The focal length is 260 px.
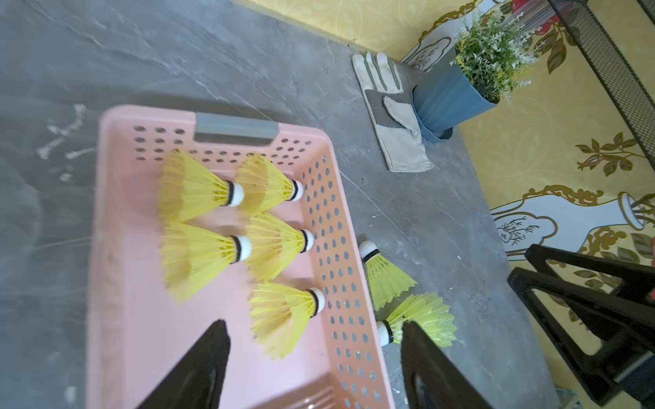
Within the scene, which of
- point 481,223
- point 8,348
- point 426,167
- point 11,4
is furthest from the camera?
point 481,223

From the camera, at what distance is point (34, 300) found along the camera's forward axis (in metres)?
0.189

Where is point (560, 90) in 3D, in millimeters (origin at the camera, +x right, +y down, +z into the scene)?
(498, -230, 585)

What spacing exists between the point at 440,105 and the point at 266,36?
1.149 ft

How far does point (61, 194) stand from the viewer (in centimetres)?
21.2

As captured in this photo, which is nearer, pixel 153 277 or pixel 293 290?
pixel 153 277

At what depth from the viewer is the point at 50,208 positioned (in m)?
0.206

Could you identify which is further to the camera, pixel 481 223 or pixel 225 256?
pixel 481 223

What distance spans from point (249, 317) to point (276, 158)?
0.539ft

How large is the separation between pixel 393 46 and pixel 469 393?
0.682 meters

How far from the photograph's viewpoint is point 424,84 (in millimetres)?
551

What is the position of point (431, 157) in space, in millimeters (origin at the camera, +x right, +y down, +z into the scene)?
(218, -95, 569)

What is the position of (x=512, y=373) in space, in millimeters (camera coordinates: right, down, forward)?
(318, 272, 498)

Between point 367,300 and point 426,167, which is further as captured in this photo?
point 426,167

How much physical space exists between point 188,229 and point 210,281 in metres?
0.065

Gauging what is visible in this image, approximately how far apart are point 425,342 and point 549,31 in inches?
31.30

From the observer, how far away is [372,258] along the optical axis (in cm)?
36.1

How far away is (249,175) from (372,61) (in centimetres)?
40.7

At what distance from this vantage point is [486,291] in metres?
0.531

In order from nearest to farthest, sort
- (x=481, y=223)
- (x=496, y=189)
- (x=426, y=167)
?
(x=426, y=167) → (x=481, y=223) → (x=496, y=189)

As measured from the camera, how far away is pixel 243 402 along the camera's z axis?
0.251 meters

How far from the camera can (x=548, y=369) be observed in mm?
585

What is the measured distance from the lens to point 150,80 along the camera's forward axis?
0.281 m
